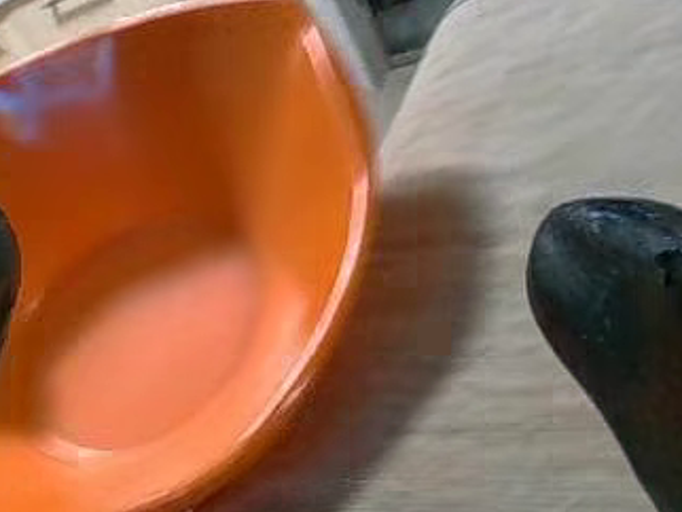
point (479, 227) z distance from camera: 22.6 cm
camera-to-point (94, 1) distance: 186.5 cm
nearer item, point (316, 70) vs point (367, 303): point (367, 303)
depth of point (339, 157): 23.8 cm
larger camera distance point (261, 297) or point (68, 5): point (68, 5)
